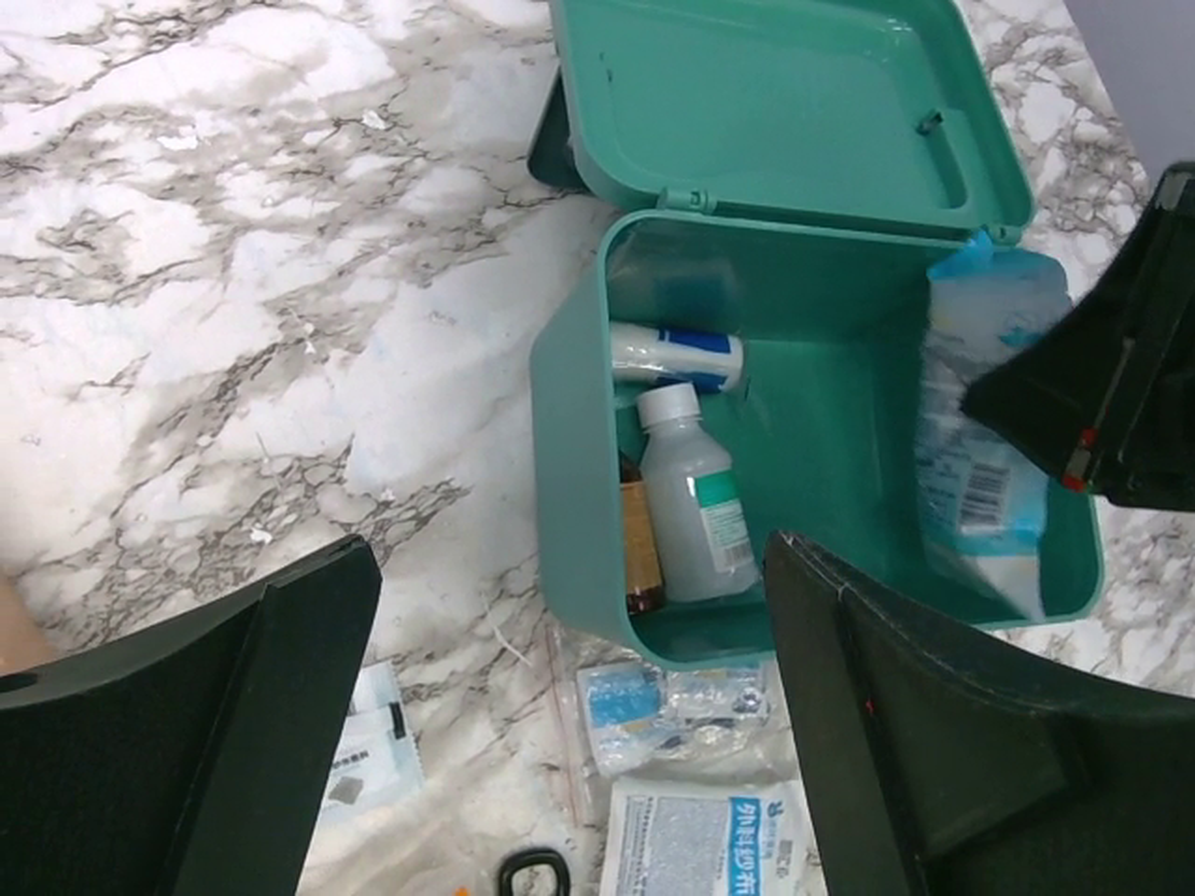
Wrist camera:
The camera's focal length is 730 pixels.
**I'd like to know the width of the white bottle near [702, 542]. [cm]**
4.0 cm

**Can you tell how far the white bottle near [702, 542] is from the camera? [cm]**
33.0 cm

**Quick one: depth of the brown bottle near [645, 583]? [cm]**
31.9 cm

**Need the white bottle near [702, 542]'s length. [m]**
0.098 m

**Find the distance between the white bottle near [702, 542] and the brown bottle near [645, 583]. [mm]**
33 mm

